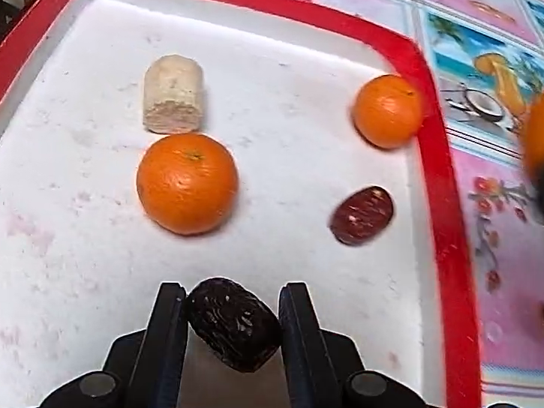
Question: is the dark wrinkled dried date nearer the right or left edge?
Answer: Right.

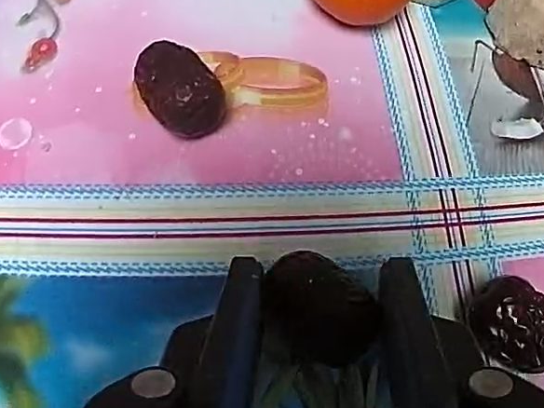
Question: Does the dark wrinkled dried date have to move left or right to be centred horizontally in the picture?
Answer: Right.

